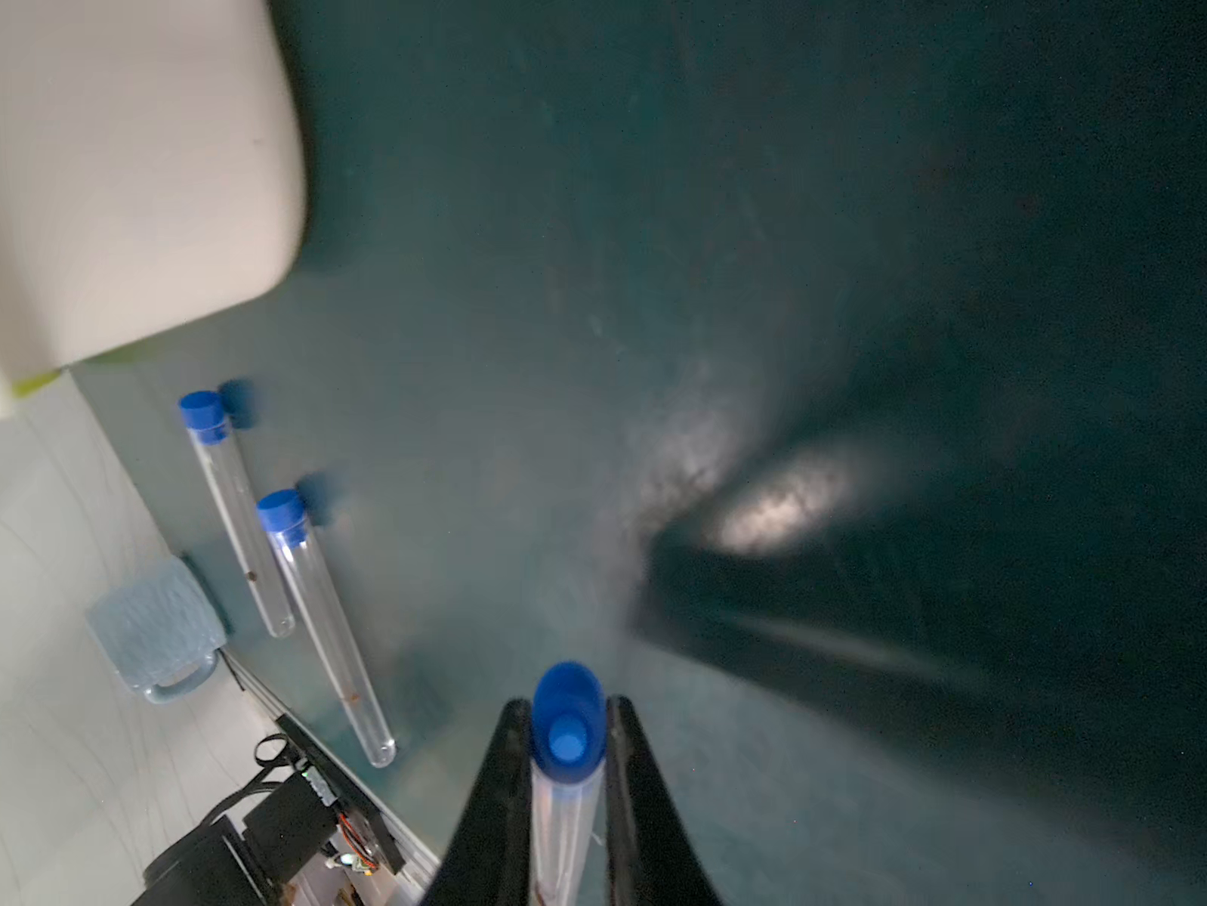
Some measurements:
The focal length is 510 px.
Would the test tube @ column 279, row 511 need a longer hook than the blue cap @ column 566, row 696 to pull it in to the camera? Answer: yes
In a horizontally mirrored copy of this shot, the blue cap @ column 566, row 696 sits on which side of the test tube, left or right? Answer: left
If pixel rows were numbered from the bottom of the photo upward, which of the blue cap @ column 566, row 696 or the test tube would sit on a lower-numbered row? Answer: the blue cap
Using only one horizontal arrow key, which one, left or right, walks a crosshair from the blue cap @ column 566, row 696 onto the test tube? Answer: left
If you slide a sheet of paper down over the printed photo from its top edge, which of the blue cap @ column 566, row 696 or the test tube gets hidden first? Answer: the test tube
